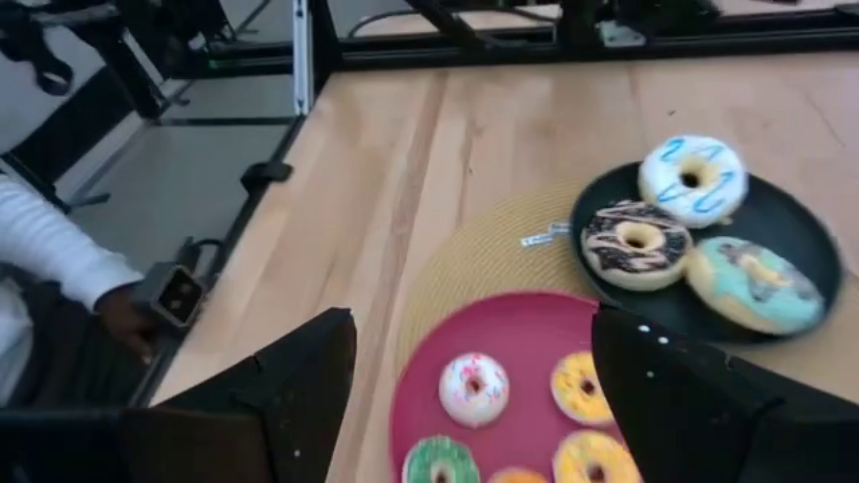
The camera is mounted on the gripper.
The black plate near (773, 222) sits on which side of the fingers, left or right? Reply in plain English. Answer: The side of the gripper that the black plate near (773, 222) is on is the right.
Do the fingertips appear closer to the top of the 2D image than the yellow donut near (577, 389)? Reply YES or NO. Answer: YES.
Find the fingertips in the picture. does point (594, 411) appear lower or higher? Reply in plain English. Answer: In the picture, point (594, 411) appears lower than the fingertips.
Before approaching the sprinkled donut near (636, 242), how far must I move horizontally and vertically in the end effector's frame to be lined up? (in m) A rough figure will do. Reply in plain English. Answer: The in-plane displacement from the gripper axis to the sprinkled donut near (636, 242) amounts to 0.16 meters to the right and 0.07 meters down.
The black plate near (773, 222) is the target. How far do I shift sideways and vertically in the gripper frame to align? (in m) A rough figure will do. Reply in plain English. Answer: To center the black plate near (773, 222) on the tool axis, the gripper moves 0.28 meters to the right and 0.05 meters down.
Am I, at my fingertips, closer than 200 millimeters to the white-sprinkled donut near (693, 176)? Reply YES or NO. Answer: NO
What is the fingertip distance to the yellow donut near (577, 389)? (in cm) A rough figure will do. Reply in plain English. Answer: The gap from the gripper tips to the yellow donut near (577, 389) is around 22 centimeters.
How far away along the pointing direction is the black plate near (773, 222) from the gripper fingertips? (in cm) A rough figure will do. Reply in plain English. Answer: The forward distance from the fingertips along the tool axis to the black plate near (773, 222) is 25 centimeters.
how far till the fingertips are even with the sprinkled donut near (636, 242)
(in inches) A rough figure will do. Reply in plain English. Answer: The axial distance from the jaws to the sprinkled donut near (636, 242) is 9 inches.
